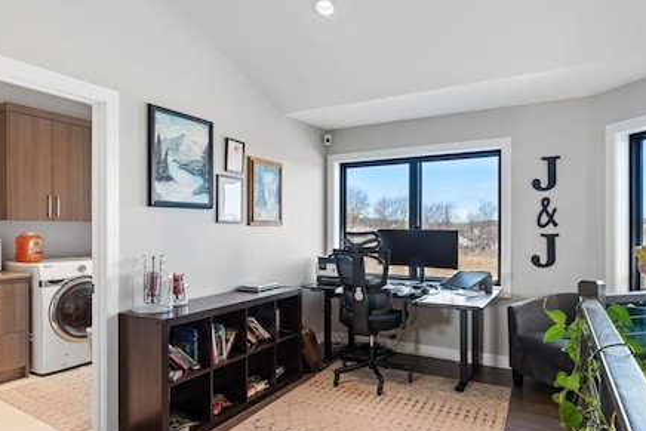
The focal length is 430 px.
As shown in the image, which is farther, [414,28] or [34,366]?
[34,366]

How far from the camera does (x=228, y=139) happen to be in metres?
3.53

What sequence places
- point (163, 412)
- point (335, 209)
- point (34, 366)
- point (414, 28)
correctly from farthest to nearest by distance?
point (335, 209)
point (34, 366)
point (414, 28)
point (163, 412)

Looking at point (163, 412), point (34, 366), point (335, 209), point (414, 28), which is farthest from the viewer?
point (335, 209)

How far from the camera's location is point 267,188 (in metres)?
4.01

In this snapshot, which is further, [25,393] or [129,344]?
[25,393]

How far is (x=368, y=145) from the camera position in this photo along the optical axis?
15.6ft

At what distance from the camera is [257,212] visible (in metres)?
3.86

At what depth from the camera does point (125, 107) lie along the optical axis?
108 inches

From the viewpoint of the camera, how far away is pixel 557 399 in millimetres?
1145

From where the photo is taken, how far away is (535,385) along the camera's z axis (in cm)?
349

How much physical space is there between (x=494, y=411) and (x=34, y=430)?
10.2ft

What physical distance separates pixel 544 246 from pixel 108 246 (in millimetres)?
3488

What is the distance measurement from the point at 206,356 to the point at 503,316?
2.69 m

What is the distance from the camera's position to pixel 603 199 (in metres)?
3.52

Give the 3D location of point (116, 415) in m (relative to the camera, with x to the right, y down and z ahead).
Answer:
(-1.28, 1.24, 2.62)

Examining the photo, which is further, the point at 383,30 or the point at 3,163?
the point at 3,163

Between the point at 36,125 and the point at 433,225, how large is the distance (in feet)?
12.9

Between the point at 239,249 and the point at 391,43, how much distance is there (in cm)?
200

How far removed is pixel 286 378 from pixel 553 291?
244cm

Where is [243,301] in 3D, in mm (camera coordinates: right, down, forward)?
(-573, 627, 3101)

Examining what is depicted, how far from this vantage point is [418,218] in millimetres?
4576

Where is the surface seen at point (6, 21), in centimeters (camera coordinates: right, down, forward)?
(-157, -96, 218)
